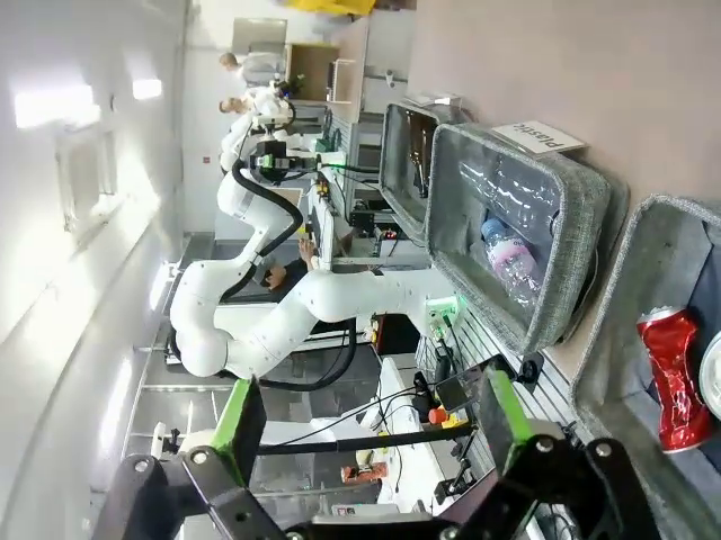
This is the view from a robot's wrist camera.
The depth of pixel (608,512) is 6.7 cm.
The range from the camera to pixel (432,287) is 100.8 cm.
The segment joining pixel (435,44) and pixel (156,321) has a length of 393.4 cm.
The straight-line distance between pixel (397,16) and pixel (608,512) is 259.5 cm.
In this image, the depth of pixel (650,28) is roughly 28.0 cm.
